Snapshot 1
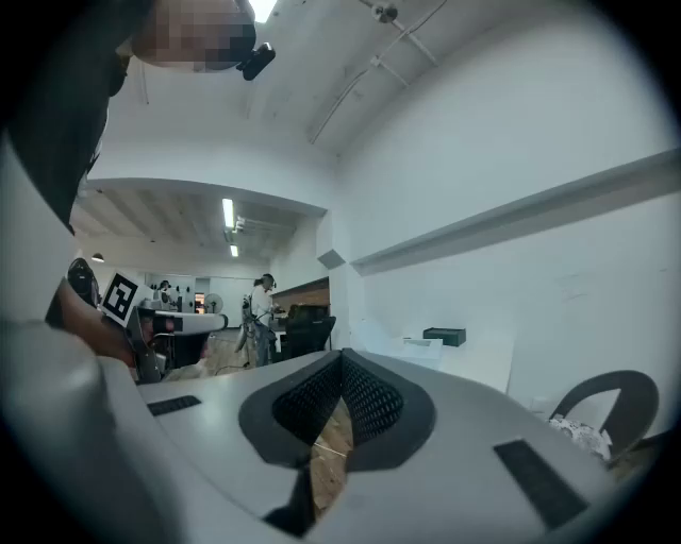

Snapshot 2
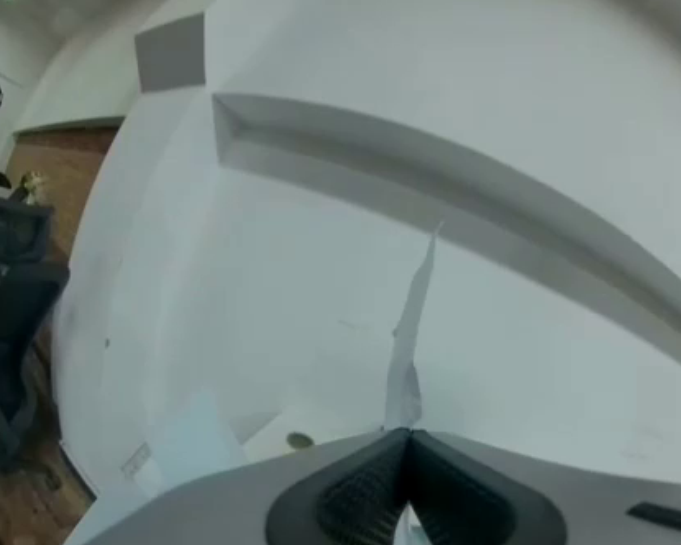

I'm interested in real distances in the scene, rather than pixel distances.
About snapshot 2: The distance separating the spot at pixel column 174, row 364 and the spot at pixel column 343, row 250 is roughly sixty-six centimetres.
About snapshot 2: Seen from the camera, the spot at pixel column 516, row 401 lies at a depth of forty-seven centimetres.
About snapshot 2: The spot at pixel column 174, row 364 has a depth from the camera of seventy-four centimetres.
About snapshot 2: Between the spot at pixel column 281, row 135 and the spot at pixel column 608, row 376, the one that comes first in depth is the spot at pixel column 608, row 376.
